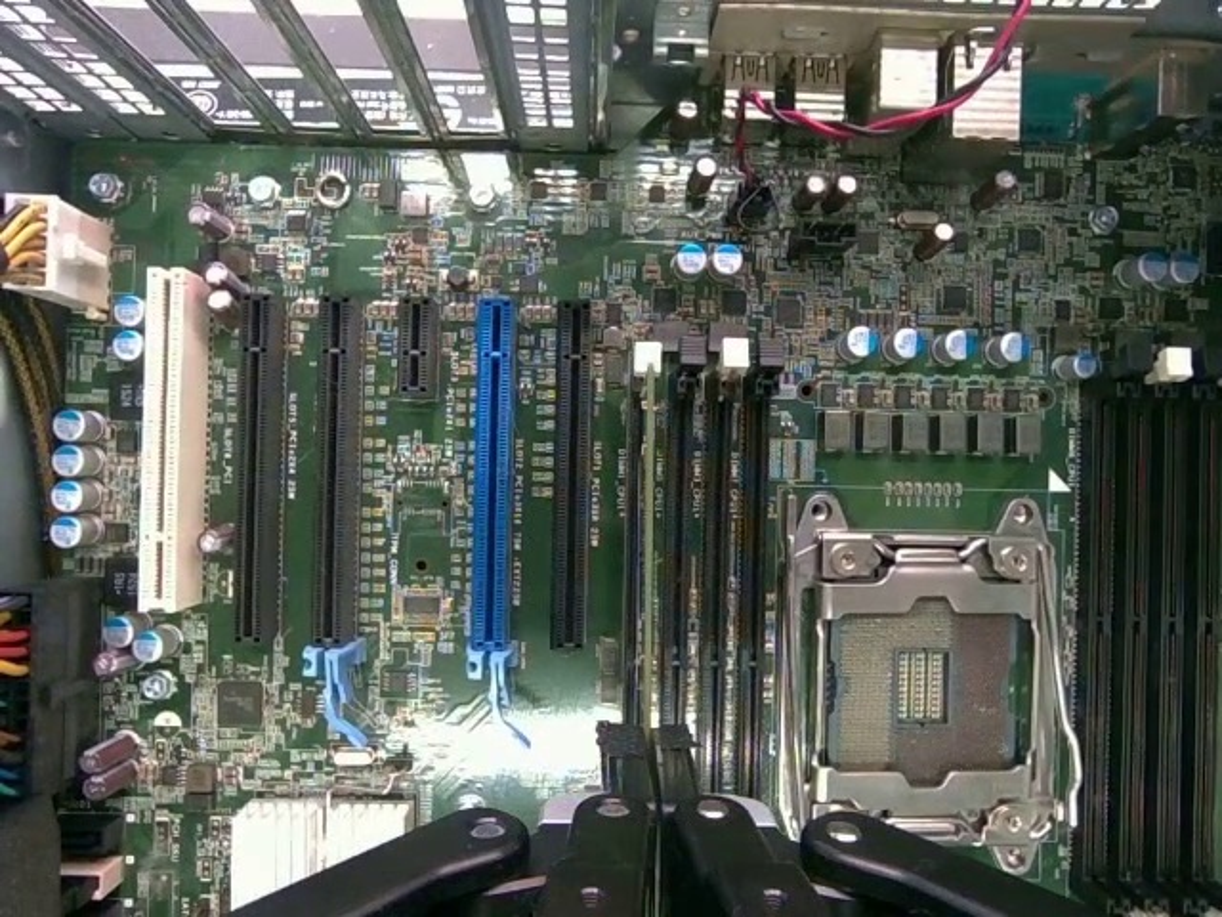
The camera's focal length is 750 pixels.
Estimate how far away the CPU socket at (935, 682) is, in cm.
20.7
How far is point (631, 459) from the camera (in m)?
0.203
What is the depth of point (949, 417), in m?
0.203
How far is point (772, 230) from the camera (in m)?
0.206
